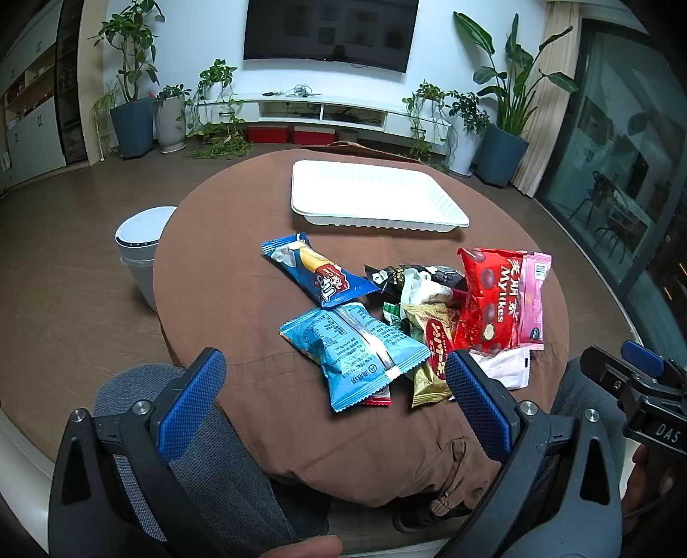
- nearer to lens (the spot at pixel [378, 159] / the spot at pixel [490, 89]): The spot at pixel [378, 159].
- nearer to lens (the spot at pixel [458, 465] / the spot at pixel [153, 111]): The spot at pixel [458, 465].
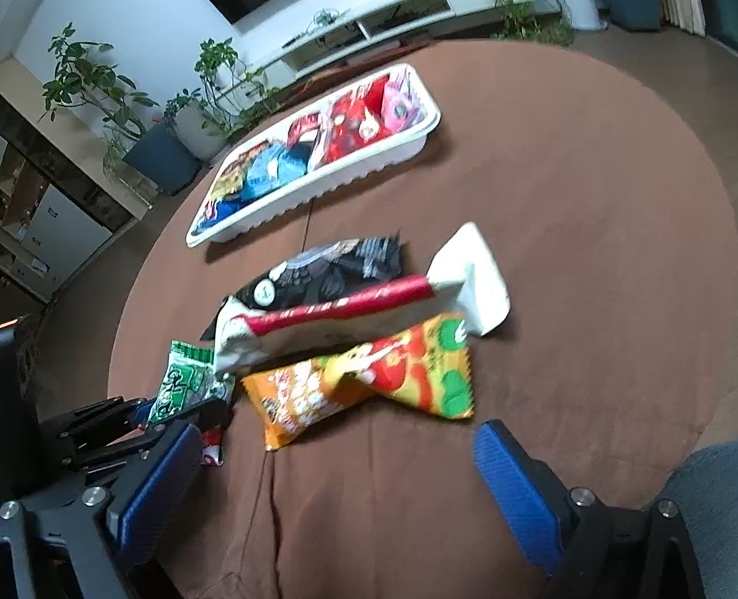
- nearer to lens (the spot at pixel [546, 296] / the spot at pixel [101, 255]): The spot at pixel [546, 296].
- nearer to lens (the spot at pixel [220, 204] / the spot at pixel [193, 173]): The spot at pixel [220, 204].
